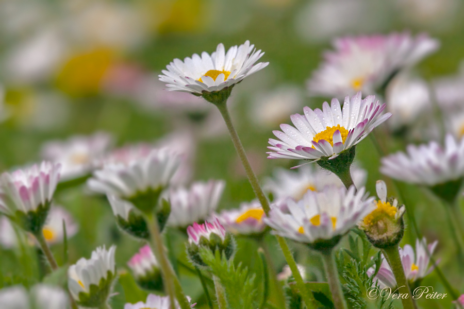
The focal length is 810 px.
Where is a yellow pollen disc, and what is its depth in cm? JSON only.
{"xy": [330, 134], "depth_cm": 16.4}
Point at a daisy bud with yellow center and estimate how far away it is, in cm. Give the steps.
Location: (384, 220)
Edges: (383, 247), (384, 182)
Size in the image = sqrt((384 - 383)**2 + (247 - 182)**2) = 65 px
Physical size ~ 1.3 cm
Distance = focal length * physical size / size in the image = 810 * 1.3 / 65 = 16.2 cm
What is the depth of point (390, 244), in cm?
15.3
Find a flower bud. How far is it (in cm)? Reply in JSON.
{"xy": [209, 241], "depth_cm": 16.7}
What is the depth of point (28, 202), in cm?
16.7
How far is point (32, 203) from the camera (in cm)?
16.8
